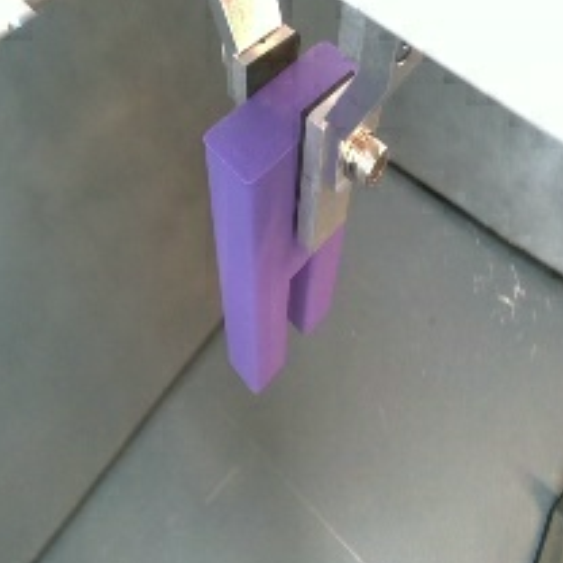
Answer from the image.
depth at point (71, 247):
276 millimetres
point (25, 96) depth estimate:
257 millimetres
lens-to-point (142, 263) distance:
306 millimetres
point (328, 320) depth value:
356 millimetres
estimated depth of point (58, 52):
268 millimetres
depth reading for point (190, 217):
327 millimetres
depth to point (161, 196):
313 millimetres
